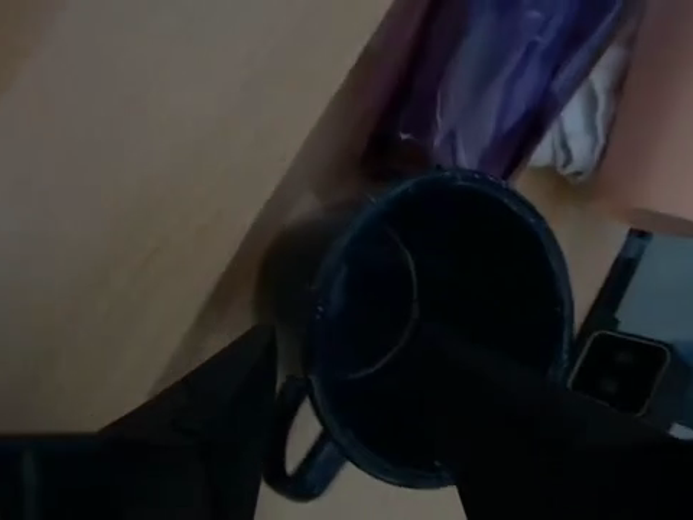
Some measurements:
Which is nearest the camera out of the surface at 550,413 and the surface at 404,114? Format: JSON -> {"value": "surface at 550,413"}
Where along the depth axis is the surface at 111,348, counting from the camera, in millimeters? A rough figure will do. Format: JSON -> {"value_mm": 159}
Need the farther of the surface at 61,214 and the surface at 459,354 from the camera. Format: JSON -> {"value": "surface at 61,214"}
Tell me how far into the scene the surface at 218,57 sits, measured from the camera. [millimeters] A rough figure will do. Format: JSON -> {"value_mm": 165}
